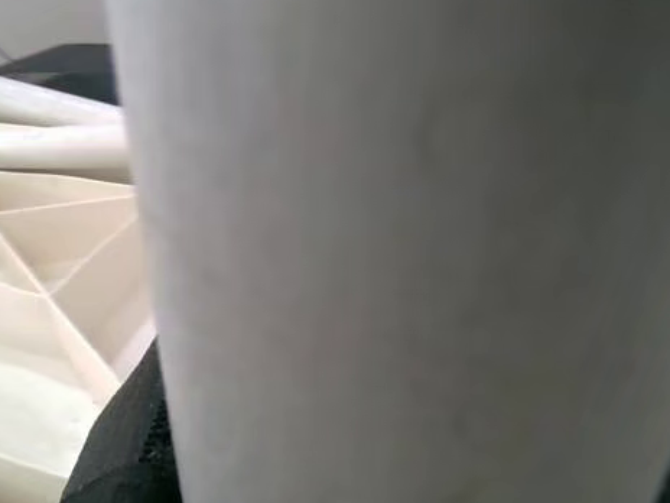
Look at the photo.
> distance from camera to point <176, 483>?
About 61 millimetres.
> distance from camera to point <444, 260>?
About 46 millimetres.
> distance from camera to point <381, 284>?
About 47 millimetres.
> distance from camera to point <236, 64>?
About 42 millimetres.
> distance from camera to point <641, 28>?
About 41 millimetres.
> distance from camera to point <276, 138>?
About 43 millimetres.
